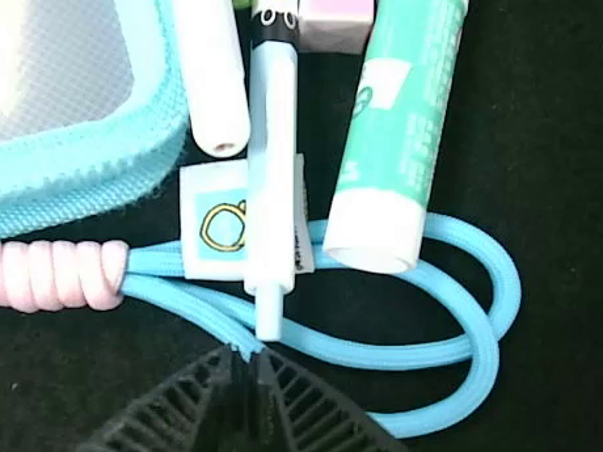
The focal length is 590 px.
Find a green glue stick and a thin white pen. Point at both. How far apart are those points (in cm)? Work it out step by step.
Green glue stick: pixel (401, 119), depth ≈ 12.5 cm
Thin white pen: pixel (272, 169), depth ≈ 12.7 cm
Difference across the image ≈ 2.9 cm
Depth difference = 12.7 - 12.5 = 0.2 cm
Total distance = √(difference across the image² + depth difference²) = √(2.9² + 0.2²) = 2.9 cm
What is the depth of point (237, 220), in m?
0.136
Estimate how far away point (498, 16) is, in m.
0.147
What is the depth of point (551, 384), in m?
0.141
